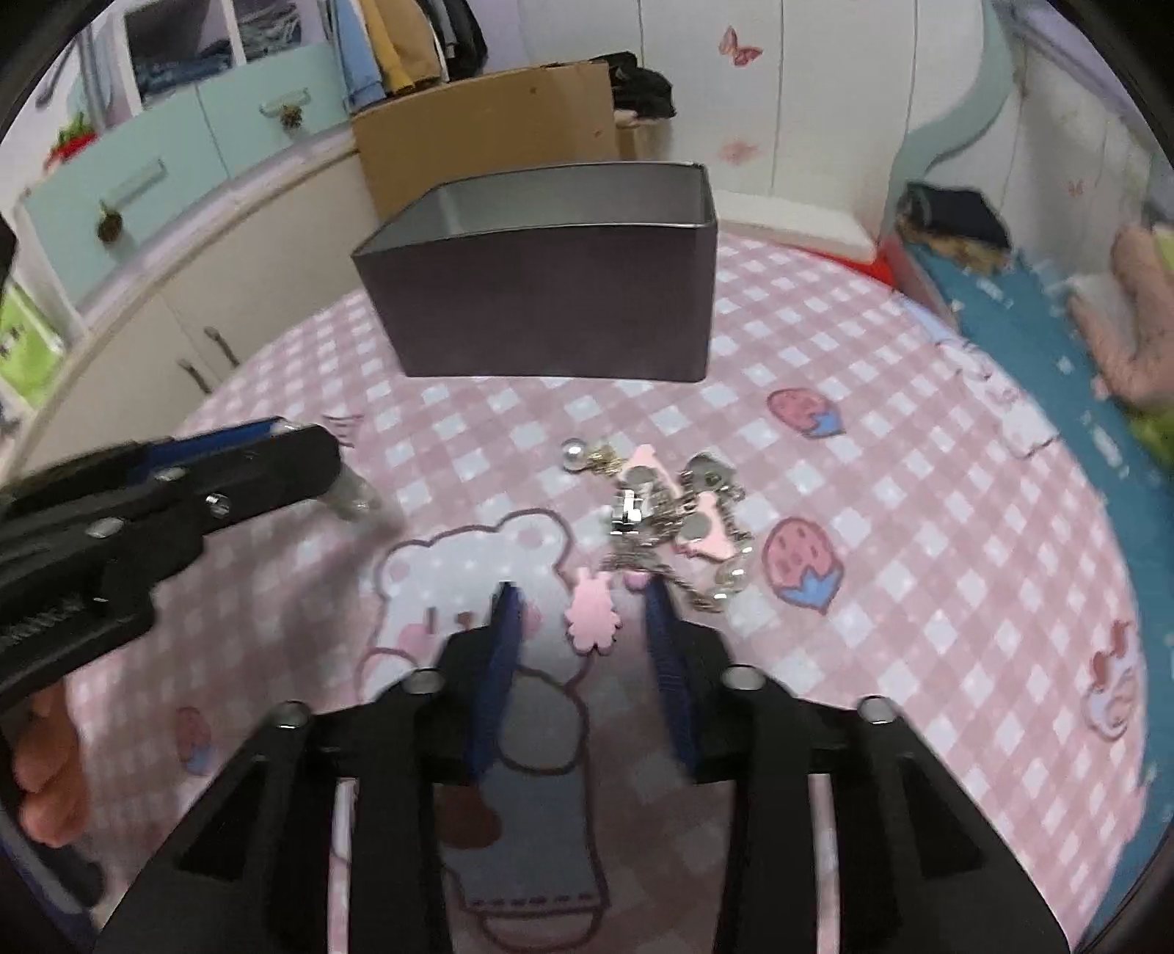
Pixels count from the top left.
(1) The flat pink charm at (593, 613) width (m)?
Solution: 0.015 m or so.
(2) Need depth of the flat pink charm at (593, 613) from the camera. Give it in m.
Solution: Estimated at 0.129 m.
